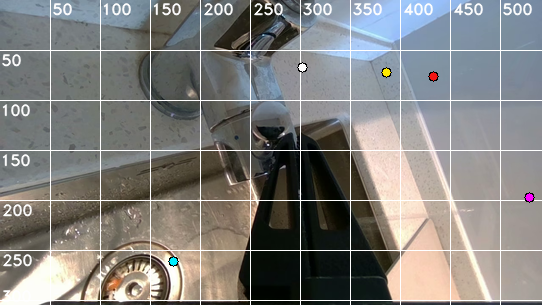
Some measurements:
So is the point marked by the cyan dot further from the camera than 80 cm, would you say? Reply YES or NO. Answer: NO.
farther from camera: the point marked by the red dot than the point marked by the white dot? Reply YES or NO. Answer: YES.
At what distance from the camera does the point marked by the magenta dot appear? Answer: Approx. 47.0 cm.
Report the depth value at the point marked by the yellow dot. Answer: Approx. 56.2 cm.
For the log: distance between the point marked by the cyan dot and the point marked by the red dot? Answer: Approx. 55.7 cm.
